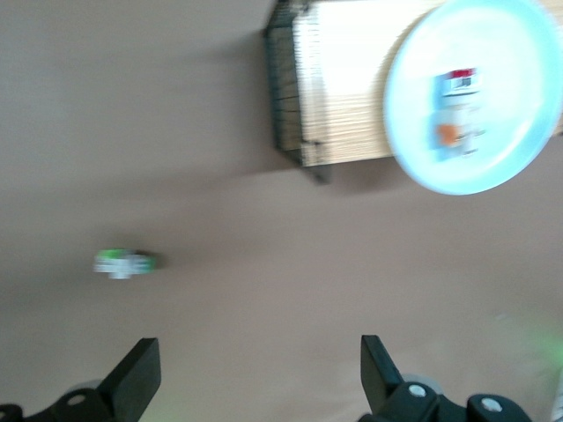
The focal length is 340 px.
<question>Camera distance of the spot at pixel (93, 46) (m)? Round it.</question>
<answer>0.42</answer>
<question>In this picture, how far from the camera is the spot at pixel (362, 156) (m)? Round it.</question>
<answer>0.34</answer>
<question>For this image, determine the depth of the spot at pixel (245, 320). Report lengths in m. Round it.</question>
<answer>0.57</answer>
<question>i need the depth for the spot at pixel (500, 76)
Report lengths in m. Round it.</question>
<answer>0.34</answer>
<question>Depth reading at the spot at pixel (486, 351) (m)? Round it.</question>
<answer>0.67</answer>
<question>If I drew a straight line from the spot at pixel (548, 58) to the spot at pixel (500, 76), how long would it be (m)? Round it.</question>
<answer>0.05</answer>
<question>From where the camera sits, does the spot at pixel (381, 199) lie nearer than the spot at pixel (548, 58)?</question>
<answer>no</answer>
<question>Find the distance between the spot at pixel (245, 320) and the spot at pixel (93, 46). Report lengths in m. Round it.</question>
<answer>0.45</answer>
